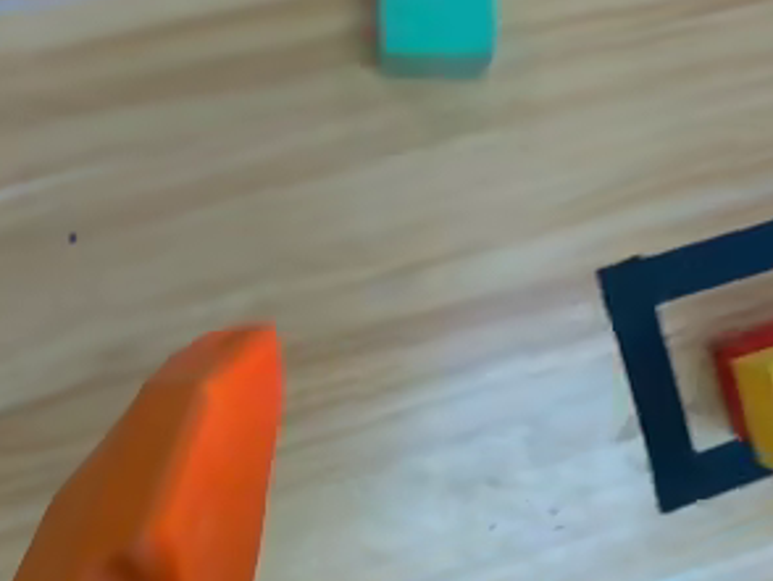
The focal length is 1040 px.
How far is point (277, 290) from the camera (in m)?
0.40
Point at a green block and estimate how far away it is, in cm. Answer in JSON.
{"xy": [437, 3], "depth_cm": 36.2}
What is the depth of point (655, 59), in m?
0.42
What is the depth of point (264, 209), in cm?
39.4
